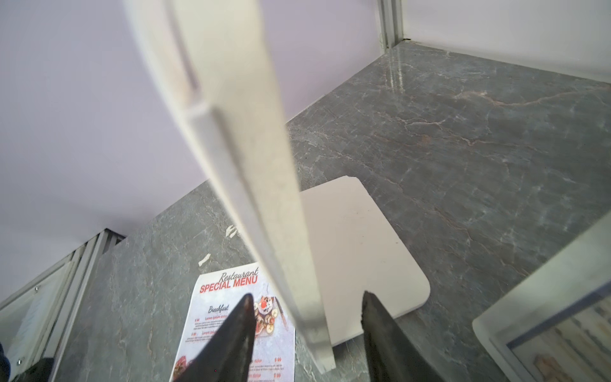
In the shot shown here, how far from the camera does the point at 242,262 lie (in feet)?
0.862

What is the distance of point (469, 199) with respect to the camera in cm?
20.0

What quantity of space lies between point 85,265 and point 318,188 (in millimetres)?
462

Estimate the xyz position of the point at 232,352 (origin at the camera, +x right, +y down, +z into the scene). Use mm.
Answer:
(-24, 49, 68)

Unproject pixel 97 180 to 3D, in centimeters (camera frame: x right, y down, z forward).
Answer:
(-36.4, -0.8, 37.0)

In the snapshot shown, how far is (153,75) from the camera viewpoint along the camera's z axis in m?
0.328

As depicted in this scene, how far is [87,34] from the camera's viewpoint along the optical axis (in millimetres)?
281

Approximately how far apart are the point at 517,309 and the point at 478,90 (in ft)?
0.847

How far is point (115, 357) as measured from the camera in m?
0.257

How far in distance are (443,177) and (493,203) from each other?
47mm

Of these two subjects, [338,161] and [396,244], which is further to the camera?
[338,161]

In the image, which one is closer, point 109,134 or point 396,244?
point 396,244

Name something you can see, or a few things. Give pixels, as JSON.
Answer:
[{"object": "Special Menu holder", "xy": [250, 165]}]

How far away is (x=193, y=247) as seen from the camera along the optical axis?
0.315m

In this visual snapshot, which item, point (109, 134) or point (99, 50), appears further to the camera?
point (109, 134)

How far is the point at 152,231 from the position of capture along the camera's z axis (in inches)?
15.03

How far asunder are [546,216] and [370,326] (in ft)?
0.630

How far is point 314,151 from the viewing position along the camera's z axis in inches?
12.97
